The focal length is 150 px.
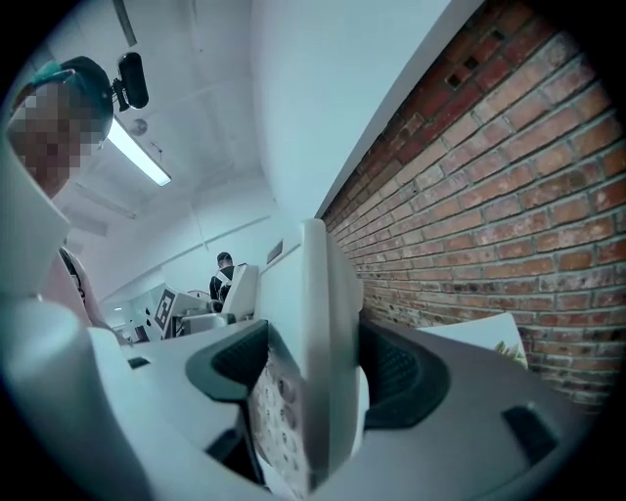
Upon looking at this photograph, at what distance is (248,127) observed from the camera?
5.303 ft

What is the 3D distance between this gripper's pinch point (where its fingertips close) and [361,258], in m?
0.968

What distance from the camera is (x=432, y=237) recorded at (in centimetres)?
46.0

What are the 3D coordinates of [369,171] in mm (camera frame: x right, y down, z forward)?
(260, -360, 620)

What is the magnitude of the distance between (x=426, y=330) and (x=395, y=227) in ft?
1.430

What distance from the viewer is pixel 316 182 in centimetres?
84.1

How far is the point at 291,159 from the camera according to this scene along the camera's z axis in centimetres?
103.8

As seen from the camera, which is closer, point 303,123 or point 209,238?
point 303,123

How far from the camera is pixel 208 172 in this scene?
2044mm

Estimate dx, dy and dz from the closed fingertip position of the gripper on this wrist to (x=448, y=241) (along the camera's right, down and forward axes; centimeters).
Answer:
(47.1, -8.0, 29.7)

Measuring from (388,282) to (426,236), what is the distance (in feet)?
1.349

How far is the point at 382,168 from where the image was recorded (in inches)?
21.36

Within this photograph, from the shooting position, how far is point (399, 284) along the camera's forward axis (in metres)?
0.726

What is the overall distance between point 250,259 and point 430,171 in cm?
239.8

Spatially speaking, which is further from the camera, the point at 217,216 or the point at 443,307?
the point at 217,216

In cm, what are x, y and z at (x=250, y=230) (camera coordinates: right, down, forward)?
(-104.5, -31.1, 236.0)

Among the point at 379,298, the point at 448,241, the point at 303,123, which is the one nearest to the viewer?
the point at 448,241

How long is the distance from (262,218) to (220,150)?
128.6 cm

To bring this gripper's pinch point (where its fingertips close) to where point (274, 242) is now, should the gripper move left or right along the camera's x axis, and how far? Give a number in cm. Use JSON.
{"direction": "left", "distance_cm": 63.5}

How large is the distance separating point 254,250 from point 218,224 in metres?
0.797

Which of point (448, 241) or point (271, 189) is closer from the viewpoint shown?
point (448, 241)

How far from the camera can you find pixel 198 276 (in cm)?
205.2

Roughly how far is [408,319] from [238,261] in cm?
233.2

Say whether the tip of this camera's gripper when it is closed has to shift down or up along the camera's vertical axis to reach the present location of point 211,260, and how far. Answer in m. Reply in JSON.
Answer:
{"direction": "down", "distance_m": 0.141}

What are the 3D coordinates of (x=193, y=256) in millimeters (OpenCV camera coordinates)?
(-2017, 132, 2087)

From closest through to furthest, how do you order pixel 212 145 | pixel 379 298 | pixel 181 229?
pixel 379 298
pixel 212 145
pixel 181 229

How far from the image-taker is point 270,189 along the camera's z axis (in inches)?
99.57
